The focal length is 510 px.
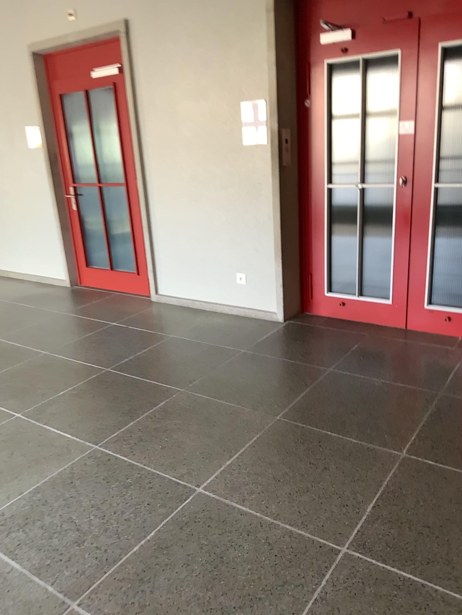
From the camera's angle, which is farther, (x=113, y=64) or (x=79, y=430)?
(x=113, y=64)

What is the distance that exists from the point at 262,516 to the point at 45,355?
2367mm

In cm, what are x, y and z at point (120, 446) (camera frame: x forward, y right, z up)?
(261, -57, -72)

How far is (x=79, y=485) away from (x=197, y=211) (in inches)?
106

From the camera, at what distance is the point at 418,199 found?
356 cm

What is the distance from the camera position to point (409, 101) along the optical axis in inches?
135

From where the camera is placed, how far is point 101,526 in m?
2.07

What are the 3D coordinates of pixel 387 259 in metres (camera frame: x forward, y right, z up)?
(3.87, 1.17, 0.35)

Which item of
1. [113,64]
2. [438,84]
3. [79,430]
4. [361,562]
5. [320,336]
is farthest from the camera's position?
[113,64]

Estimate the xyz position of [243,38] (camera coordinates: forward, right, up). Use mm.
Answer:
(3734, 81, 1945)

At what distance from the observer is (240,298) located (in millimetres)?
4430

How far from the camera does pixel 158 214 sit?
15.4ft

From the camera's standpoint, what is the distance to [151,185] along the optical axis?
4629 millimetres

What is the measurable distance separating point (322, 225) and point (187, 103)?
1.48 m

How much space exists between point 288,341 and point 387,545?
2.03 m

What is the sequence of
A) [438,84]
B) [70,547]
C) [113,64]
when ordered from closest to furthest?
[70,547]
[438,84]
[113,64]

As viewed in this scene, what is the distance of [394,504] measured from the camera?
208 cm

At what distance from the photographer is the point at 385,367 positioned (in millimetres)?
3258

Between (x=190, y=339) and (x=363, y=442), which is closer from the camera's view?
(x=363, y=442)

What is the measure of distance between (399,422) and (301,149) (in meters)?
2.25

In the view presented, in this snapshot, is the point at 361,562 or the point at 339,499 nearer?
the point at 361,562

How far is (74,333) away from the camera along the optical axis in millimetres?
4215

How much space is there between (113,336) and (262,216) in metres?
1.53
